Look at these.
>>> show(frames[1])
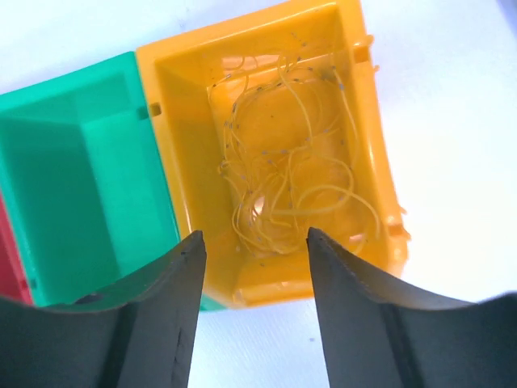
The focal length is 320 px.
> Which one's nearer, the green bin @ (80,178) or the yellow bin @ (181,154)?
yellow bin
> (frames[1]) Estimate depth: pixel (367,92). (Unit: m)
0.152
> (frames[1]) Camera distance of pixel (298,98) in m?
0.227
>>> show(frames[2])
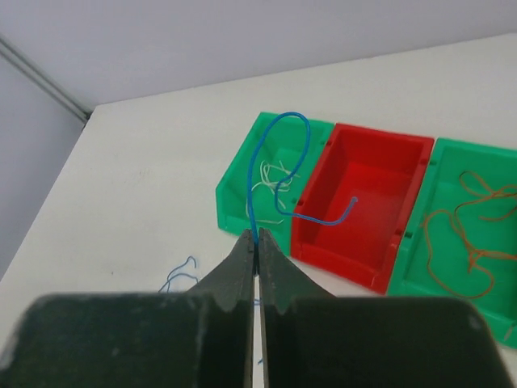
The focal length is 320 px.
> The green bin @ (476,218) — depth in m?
0.364
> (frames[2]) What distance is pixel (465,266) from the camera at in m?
0.345
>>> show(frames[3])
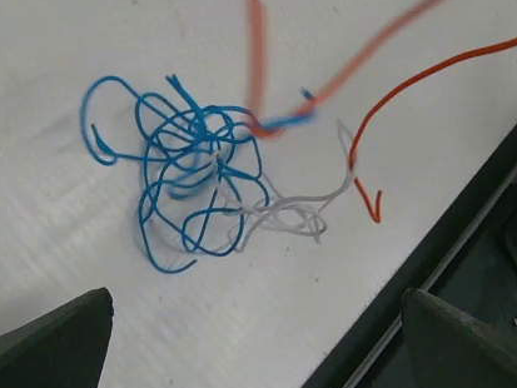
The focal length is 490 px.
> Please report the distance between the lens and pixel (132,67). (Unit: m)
0.264
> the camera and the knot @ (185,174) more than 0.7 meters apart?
nope
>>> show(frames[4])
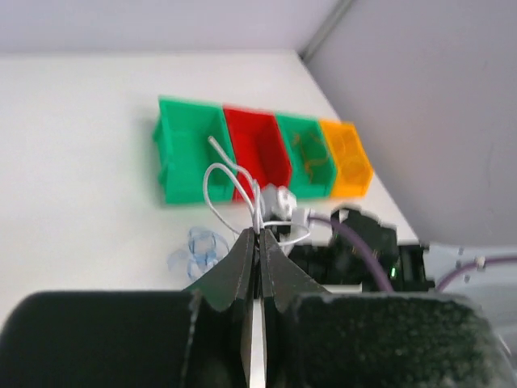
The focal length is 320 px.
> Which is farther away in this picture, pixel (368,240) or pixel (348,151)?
pixel (348,151)
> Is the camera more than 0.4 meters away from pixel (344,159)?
yep
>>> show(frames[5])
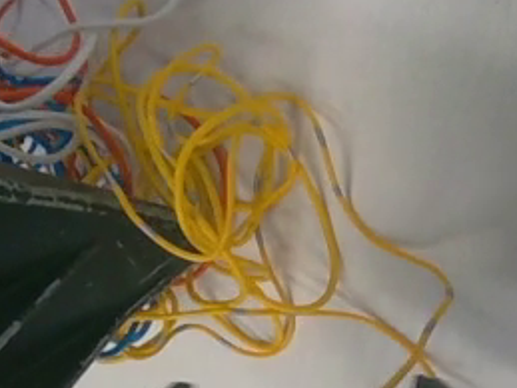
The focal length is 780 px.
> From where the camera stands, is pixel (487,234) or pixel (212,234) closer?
pixel (487,234)
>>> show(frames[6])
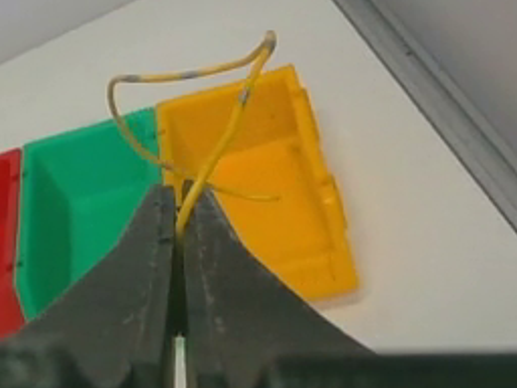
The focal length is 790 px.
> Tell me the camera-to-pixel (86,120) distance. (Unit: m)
0.770
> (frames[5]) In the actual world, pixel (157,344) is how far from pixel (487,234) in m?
0.106
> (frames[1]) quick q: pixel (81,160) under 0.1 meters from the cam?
nope
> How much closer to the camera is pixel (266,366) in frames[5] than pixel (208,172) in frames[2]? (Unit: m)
0.355
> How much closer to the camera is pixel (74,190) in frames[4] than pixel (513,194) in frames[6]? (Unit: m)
0.147
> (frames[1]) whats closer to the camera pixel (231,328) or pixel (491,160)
pixel (491,160)
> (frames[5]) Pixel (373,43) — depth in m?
0.170
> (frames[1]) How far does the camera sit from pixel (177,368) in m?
0.097
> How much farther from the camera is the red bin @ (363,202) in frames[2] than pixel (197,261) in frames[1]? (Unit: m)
0.299
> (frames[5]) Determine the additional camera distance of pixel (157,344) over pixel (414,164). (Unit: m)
0.056
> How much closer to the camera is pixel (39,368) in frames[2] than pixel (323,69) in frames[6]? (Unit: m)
0.700
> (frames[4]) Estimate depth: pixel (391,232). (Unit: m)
0.345
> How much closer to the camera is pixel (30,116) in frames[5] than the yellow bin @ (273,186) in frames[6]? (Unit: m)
0.452
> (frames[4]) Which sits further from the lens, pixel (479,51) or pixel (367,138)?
pixel (367,138)
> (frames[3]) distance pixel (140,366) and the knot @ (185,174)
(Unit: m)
0.103
